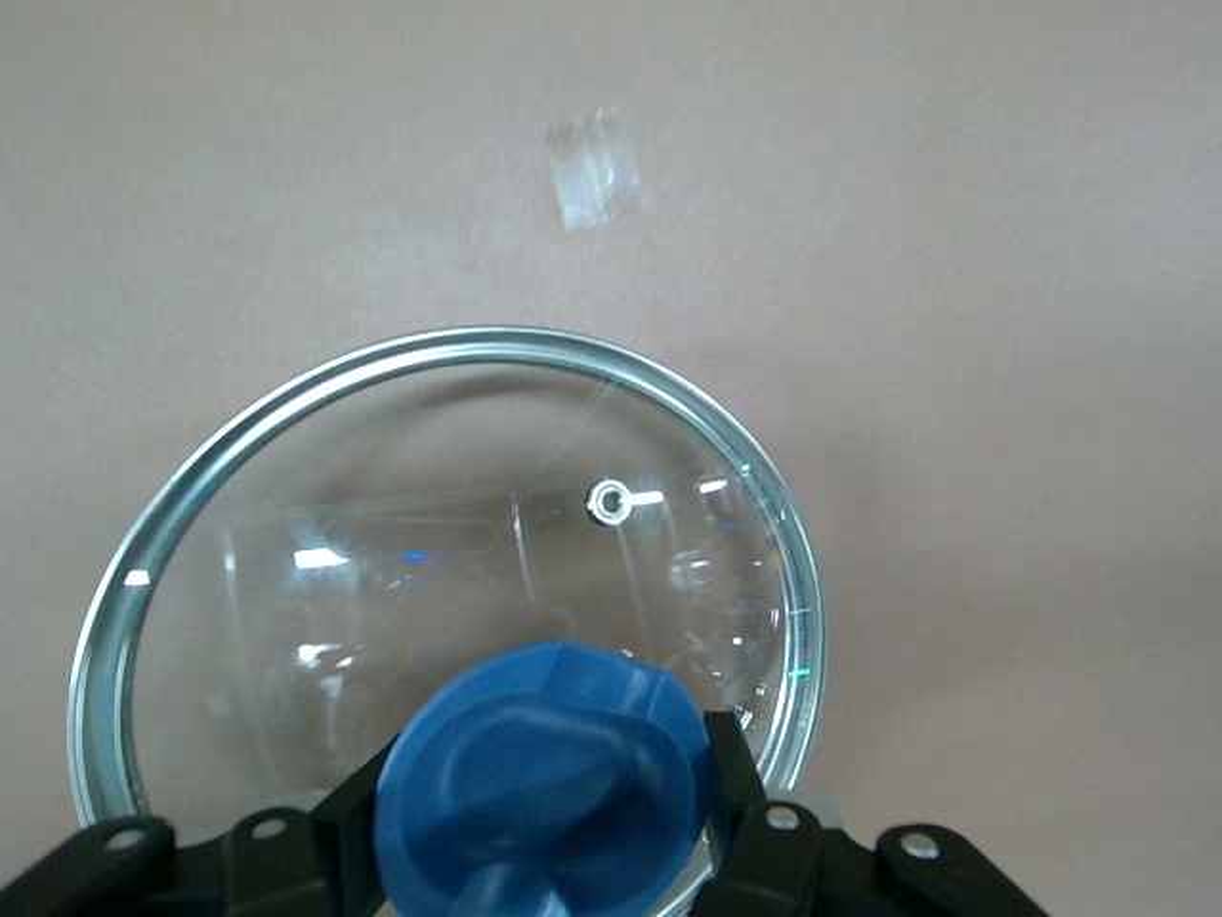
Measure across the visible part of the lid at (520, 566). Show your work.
Real span ≈ 15.8 cm
Edge pixels: (91, 605), (806, 541)
Apparent span = √((806 − 91)² + (605 − 541)²) = 718 px
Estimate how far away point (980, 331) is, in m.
0.232
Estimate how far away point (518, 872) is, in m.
0.113
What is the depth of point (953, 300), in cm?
23.0
